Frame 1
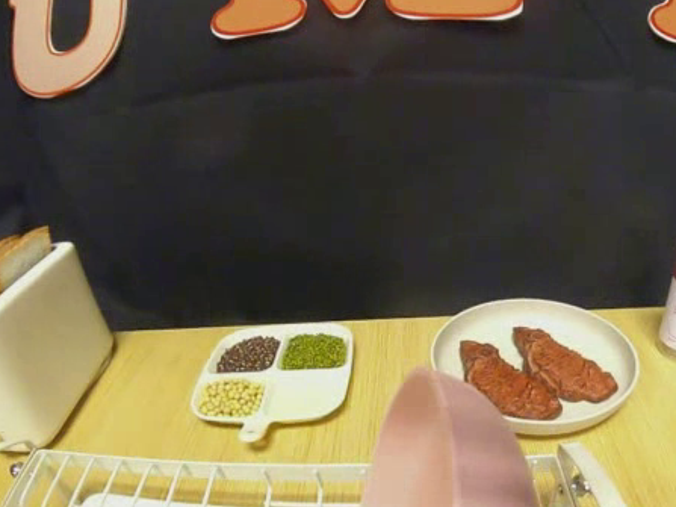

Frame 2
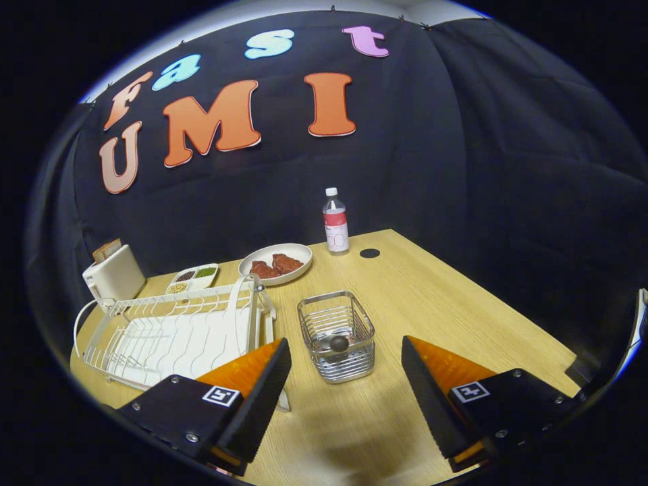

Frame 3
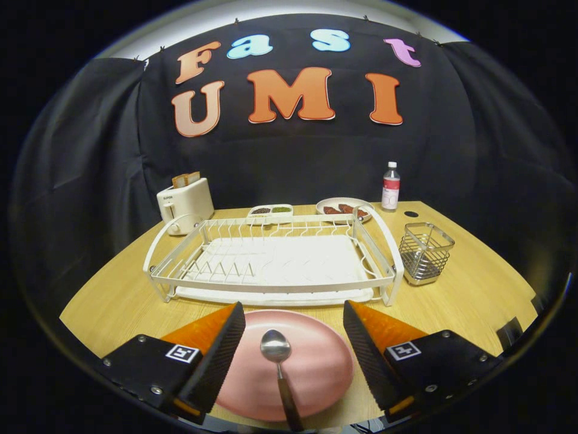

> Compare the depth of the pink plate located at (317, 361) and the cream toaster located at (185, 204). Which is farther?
the cream toaster
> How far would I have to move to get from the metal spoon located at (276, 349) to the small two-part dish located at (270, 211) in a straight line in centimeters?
about 52.7 cm
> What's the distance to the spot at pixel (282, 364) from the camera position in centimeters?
about 16.3 cm
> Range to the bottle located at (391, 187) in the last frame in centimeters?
about 57.4 cm
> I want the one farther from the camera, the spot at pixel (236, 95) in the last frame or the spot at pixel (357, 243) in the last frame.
the spot at pixel (236, 95) in the last frame
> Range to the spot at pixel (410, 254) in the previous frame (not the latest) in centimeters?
about 50.9 cm
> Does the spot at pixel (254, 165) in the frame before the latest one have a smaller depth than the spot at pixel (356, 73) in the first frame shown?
nope
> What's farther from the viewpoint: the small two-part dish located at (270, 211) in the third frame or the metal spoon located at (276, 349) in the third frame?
the small two-part dish
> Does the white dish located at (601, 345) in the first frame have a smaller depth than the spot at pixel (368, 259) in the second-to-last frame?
yep
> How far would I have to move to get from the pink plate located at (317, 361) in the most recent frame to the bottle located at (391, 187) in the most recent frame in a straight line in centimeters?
about 59.0 cm
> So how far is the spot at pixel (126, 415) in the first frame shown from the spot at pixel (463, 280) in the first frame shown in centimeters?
about 42.2 cm
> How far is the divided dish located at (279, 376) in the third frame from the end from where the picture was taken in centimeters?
about 44.2 cm
